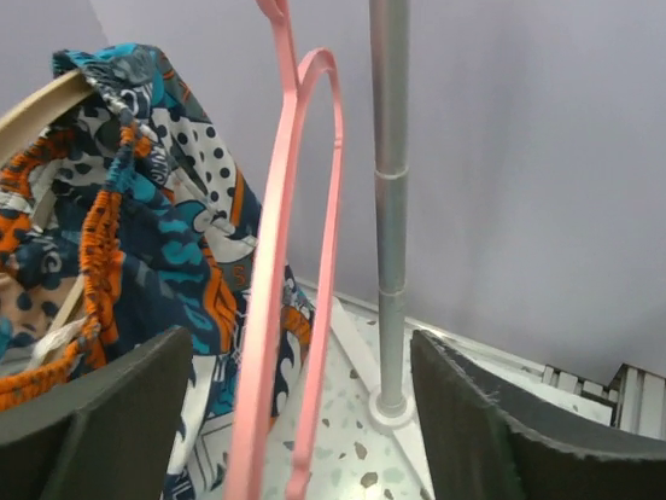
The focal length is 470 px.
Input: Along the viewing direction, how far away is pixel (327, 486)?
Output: 52.8 centimeters
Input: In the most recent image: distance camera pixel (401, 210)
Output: 32.2 centimeters
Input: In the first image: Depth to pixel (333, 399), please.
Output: 60.1 centimeters
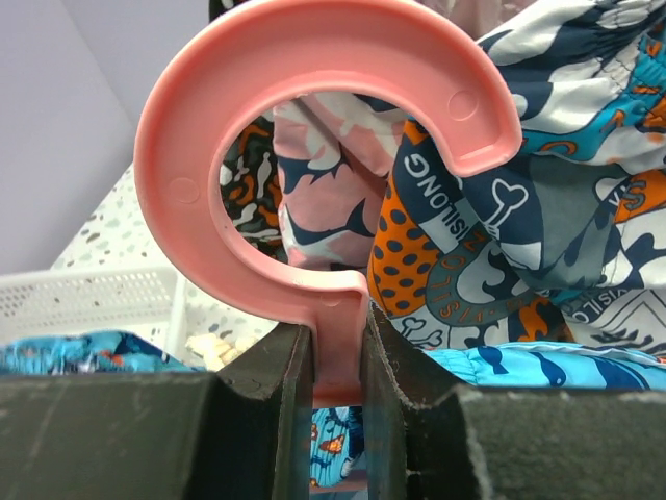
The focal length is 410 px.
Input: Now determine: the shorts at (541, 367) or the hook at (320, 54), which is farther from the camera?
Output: the shorts
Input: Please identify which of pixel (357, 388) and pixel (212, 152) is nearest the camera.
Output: pixel (212, 152)
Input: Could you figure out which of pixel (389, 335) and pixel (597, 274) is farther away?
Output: pixel (597, 274)
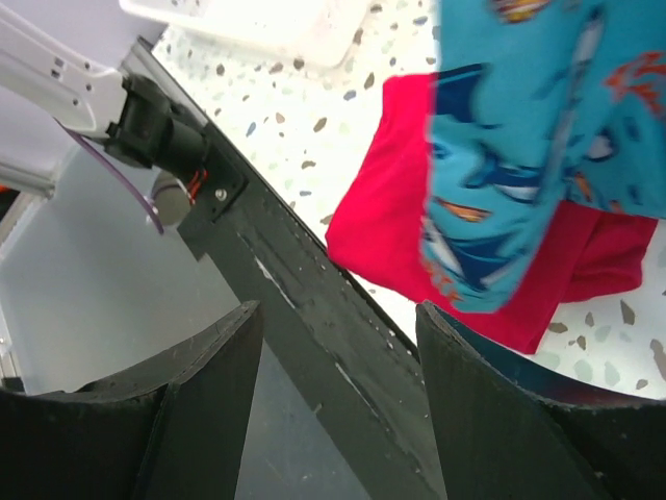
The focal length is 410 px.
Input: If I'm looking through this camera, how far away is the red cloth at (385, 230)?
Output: 37.0 centimeters
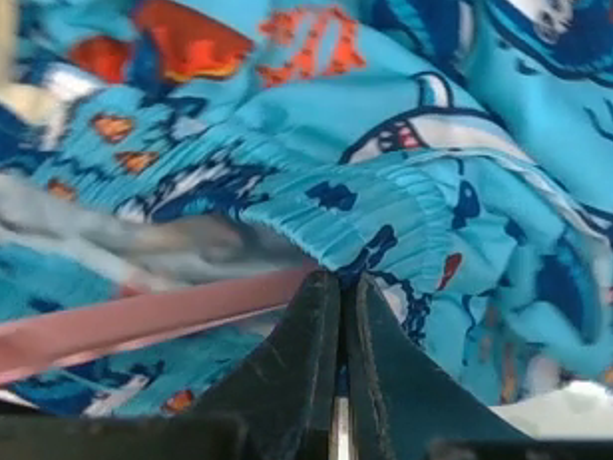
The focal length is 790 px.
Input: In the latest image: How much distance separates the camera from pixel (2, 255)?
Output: 27.5 centimeters
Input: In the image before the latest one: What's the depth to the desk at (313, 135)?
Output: 46.4 centimeters
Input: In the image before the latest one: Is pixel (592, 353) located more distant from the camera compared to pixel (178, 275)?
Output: no
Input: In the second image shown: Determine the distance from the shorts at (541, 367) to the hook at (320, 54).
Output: 12.7 centimeters
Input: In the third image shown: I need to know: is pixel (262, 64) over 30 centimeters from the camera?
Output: yes
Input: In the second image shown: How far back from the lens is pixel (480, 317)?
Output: 40.7 centimeters
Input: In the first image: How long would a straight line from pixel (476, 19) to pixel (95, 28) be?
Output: 50.7 centimeters
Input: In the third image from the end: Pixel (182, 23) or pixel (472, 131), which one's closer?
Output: pixel (472, 131)
